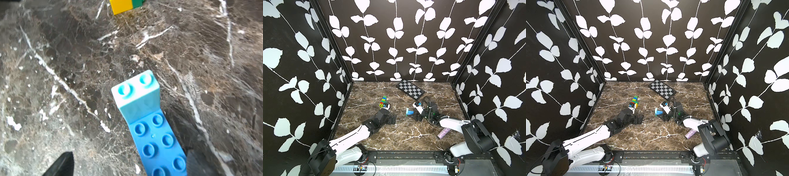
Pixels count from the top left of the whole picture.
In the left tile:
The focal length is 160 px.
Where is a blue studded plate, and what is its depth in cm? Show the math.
Location: (158, 148)
Endpoints: (141, 157), (177, 142)
Apparent size = √((177 - 141)² + (157 - 142)²) = 39 px
True size ≈ 3.0 cm
Distance = focal length · true size / apparent size = 160 · 3.0 / 39 = 12.3 cm
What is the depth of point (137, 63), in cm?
24.1
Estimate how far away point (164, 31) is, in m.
0.265
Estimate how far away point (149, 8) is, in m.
0.301
